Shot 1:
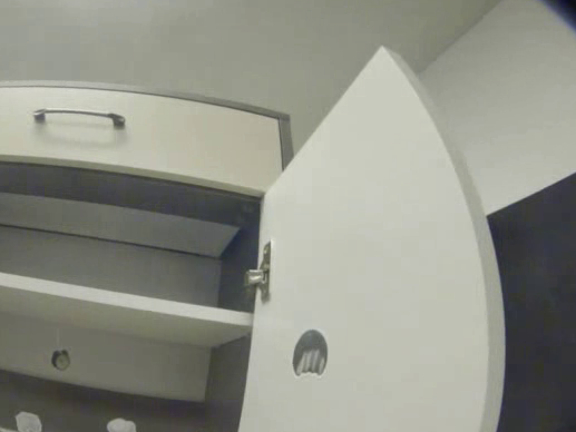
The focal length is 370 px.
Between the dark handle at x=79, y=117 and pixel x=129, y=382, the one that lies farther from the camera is pixel x=129, y=382.
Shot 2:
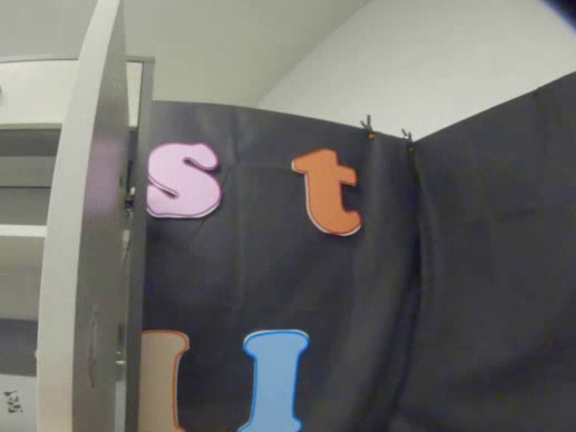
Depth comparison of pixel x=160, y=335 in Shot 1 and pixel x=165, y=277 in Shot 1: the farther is pixel x=165, y=277 in Shot 1.
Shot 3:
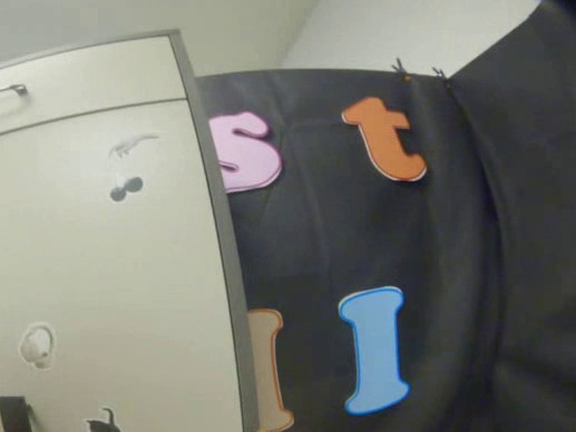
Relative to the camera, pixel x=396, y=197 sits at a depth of 32.8 in.
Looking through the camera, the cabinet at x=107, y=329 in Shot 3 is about 11.5 in away.
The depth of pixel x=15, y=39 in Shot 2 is 48.3 in.
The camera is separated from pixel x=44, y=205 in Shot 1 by 17.6 in.
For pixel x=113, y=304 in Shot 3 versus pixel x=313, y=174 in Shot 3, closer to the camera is pixel x=113, y=304 in Shot 3.
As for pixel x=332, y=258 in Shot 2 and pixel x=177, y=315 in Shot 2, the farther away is pixel x=332, y=258 in Shot 2.
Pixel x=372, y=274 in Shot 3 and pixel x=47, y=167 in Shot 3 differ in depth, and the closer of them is pixel x=47, y=167 in Shot 3.
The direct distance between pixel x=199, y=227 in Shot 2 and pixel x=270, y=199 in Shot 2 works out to 7.7 in.
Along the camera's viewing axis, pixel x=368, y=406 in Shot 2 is 29.9 in out.
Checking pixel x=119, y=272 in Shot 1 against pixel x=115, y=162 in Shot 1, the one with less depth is pixel x=115, y=162 in Shot 1.
